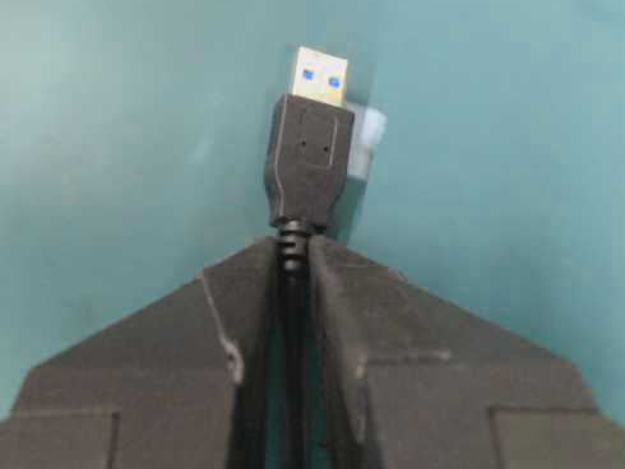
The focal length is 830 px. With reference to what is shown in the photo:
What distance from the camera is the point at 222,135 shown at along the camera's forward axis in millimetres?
161

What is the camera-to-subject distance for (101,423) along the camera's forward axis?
0.236ft

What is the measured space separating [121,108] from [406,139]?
0.187 feet

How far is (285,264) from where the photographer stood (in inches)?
6.23

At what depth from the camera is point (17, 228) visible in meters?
0.15

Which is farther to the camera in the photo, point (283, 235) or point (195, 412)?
point (283, 235)

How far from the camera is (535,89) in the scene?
17.7cm

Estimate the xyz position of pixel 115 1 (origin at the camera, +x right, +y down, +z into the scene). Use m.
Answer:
(-0.041, -0.048, 0.170)

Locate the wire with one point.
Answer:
(309, 156)

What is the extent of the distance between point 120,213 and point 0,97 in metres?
0.03

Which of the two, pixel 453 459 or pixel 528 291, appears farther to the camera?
pixel 528 291

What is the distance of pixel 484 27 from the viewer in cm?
18.1

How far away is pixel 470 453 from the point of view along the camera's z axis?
71 millimetres

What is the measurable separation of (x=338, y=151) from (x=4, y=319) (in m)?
0.07

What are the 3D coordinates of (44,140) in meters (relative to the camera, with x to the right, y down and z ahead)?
(-0.051, -0.018, 0.156)

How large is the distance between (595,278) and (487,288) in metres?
0.02

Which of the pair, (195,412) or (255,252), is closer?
(195,412)

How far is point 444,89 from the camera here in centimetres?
17.4
